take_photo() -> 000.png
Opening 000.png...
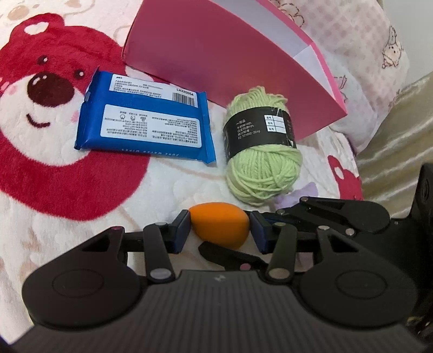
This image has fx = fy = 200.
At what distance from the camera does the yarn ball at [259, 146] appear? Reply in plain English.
The yarn ball at [259, 146] sits about 17.2 centimeters away.
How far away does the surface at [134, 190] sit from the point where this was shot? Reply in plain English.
The surface at [134, 190] sits about 14.9 centimeters away.
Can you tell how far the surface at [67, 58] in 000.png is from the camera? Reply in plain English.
About 14.2 centimeters from the camera.
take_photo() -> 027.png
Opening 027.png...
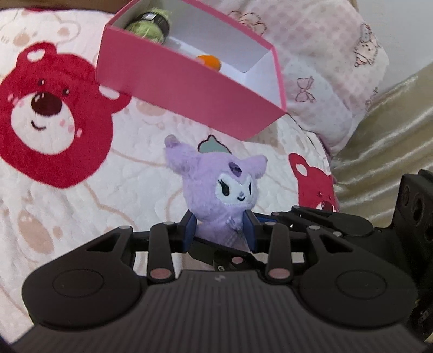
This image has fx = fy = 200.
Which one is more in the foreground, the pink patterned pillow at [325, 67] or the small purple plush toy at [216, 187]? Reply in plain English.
Going with the small purple plush toy.
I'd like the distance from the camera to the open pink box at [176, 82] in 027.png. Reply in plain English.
Its depth is about 25.1 centimeters.
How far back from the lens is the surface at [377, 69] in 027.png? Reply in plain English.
It's about 39.5 centimeters away.
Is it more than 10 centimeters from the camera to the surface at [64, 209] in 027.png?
Yes.
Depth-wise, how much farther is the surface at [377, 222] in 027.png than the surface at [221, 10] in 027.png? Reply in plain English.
Something like 21.8 centimeters.
